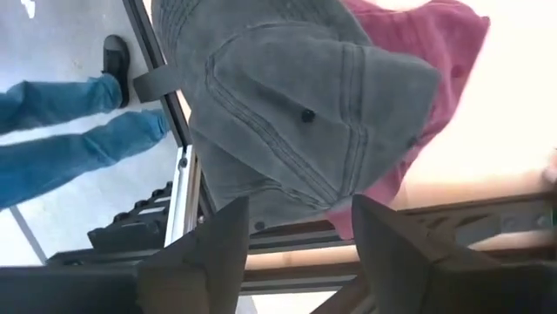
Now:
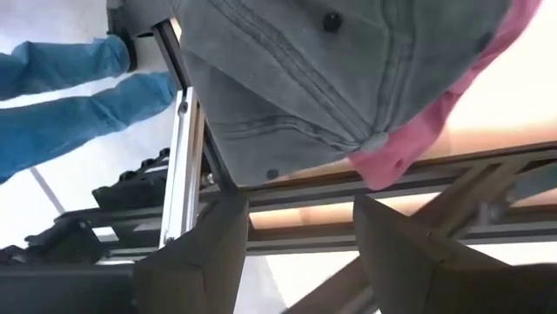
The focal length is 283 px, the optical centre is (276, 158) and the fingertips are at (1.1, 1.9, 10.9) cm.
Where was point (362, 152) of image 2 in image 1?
[332, 211]
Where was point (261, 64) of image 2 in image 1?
[253, 144]
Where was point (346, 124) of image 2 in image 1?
[319, 191]
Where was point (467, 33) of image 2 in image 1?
[401, 134]
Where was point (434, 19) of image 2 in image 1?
[379, 122]
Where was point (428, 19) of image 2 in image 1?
[375, 120]
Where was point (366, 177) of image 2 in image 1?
[338, 229]
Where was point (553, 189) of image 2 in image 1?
[485, 240]
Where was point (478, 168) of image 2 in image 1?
[429, 221]
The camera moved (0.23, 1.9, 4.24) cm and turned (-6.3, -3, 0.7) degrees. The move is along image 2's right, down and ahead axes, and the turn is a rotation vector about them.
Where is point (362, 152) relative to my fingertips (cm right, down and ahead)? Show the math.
Match in image 1: (332, 211)
Lens distortion: small
With the camera's turn undone = (332, 211) rotated by (6.3, 3, -0.7) degrees = (347, 179)
Disparity in y = 179 - 152 = 27 px
Pixels from centre = 179 - 158 = 21 px
Depth = (focal length * move down - pixels from centre * move ahead) / disparity = (283 * 1.9 - 21 * 4.24) / 27 = (537.7 - 89.04) / 27 = 448.66 / 27 = 16.6 cm
Right of the camera = (x - centre x) * depth / focal length = (362 - 276) * 16.6 / 283 = 5.0 cm
Down from the camera = (y - centre y) * depth / focal length = (152 - 158) * 16.6 / 283 = -0.4 cm
Offset = (right, down, depth) - fingertips = (5.0, -0.4, 16.6) - (1.1, 1.9, 10.9) = (3.9, -2.3, 5.7) cm
If I closed now, would that point be between the fingertips? no
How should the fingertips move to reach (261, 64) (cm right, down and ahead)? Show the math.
Match in image 1: (253, 144)
Lens distortion: small
With the camera's turn undone = (253, 144) rotated by (6.3, 3, -0.7) degrees = (267, 113)
Disparity in y = 113 - 64 = 49 px
Pixels from centre = 113 - 158 = -45 px
Depth = (focal length * move down - pixels from centre * move ahead) / disparity = (283 * 1.9 - (-45) * 4.24) / 49 = (537.7 - (-190.8)) / 49 = 728.5 / 49 = 14.9 cm
Right of the camera = (x - centre x) * depth / focal length = (261 - 276) * 14.9 / 283 = -0.8 cm
Down from the camera = (y - centre y) * depth / focal length = (64 - 158) * 14.9 / 283 = -4.9 cm
Offset = (right, down, depth) - fingertips = (-0.8, -4.9, 14.9) - (1.1, 1.9, 10.9) = (-1.9, -6.8, 4.0) cm
If I closed now, would that point be between the fingertips? no
